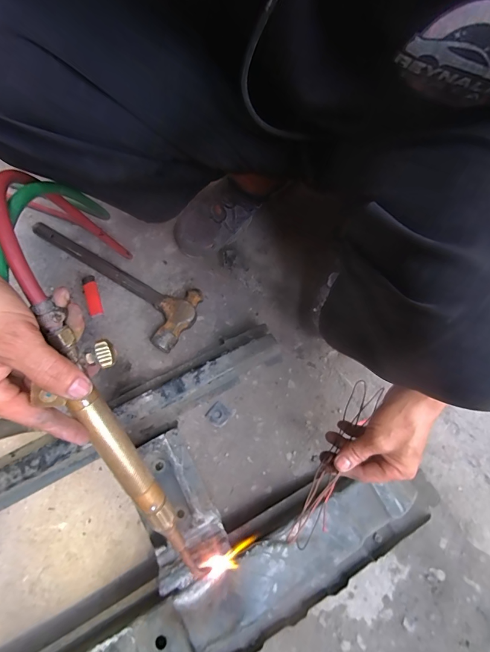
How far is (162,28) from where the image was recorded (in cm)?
28.3

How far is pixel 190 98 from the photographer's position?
303 mm

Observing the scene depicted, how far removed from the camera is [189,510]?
46.1 centimetres

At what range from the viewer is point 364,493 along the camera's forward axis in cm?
46.4

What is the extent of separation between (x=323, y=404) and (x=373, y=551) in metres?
0.211

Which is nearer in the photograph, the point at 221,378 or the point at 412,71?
the point at 412,71

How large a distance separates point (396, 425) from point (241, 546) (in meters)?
0.255

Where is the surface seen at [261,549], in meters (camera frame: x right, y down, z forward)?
(0.021, 0.282, 0.430)

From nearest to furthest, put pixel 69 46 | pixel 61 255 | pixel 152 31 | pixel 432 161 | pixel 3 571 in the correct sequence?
pixel 432 161, pixel 69 46, pixel 152 31, pixel 3 571, pixel 61 255

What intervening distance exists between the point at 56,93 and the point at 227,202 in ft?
1.143

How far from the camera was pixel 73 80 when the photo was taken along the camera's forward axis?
25.5 centimetres

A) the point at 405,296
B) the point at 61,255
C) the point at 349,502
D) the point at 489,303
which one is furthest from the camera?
the point at 61,255

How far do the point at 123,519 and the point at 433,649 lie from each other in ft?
1.570

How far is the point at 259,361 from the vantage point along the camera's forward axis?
0.538m

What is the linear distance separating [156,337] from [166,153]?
30.8cm

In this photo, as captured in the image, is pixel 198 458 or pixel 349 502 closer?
pixel 349 502

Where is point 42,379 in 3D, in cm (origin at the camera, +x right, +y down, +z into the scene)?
(-13.3, 3.5, 22.5)

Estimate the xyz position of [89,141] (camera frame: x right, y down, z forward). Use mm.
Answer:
(-128, -152, 281)

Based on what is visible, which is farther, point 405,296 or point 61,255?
point 61,255

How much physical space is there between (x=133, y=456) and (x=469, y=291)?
0.286 meters

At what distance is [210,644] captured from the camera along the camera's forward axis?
39.5 centimetres

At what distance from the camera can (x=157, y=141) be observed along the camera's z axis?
31.1 centimetres

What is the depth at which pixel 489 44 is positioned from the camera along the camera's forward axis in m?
0.187
